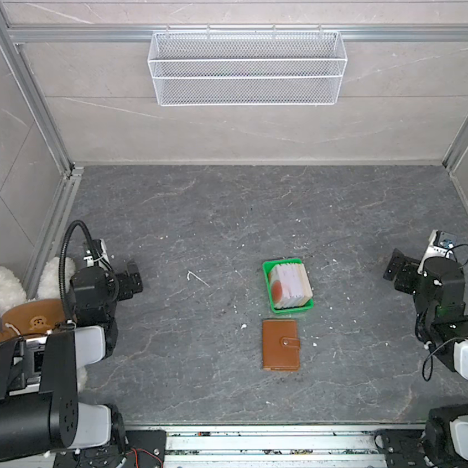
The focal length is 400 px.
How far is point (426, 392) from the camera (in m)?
0.825
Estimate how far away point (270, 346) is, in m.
0.874
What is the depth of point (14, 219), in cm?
100.4
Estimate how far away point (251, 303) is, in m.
0.946
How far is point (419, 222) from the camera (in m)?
1.099
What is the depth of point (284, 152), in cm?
123.8
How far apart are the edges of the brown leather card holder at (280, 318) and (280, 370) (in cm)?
11.0
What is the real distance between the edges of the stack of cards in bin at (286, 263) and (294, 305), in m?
0.097
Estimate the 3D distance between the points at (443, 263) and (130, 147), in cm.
89.8
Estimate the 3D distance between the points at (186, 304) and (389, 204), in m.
0.626
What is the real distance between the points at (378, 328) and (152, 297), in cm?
52.4
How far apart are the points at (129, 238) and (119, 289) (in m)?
0.237
